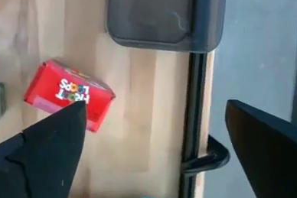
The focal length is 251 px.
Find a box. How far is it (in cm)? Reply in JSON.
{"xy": [69, 96], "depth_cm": 22.0}
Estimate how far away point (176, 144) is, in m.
0.390
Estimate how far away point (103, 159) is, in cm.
36.4
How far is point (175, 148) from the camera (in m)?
0.391
